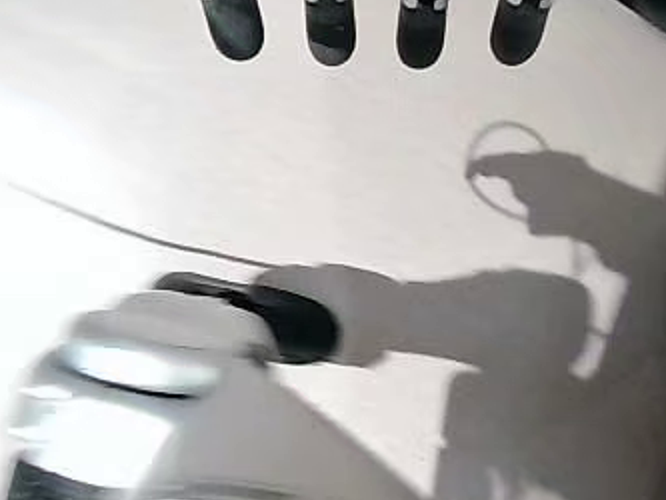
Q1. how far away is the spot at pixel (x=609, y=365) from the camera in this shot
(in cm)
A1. 72 centimetres

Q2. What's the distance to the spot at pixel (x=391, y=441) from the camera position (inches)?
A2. 27 inches

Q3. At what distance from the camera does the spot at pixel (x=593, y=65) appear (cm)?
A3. 72 centimetres

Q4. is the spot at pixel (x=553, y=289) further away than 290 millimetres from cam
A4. Yes

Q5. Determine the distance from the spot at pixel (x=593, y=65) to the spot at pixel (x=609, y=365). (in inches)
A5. 14 inches

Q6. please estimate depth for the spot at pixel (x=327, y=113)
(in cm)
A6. 68 centimetres

